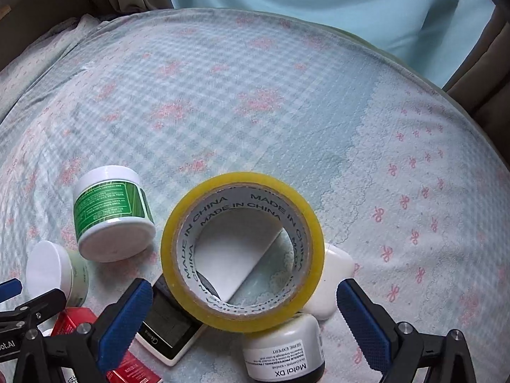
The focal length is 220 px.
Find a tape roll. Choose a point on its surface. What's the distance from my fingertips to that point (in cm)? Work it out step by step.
Where the fingertips would meet: pixel (245, 279), depth ≈ 12.9 cm
Tape roll: pixel (238, 190), depth ≈ 13.4 cm
Forward = object depth - fingertip depth = 13.4 - 12.9 = 0.5 cm
Right of the fingertips ≈ -0.4 cm
Down from the fingertips ≈ -5.4 cm
Total distance = √(forward² + right² + down²) = √(0.5² + (-0.4)² + (-5.4)²) = 5.4 cm
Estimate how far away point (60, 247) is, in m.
0.154
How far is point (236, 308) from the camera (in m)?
0.128
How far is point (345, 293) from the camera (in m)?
0.101
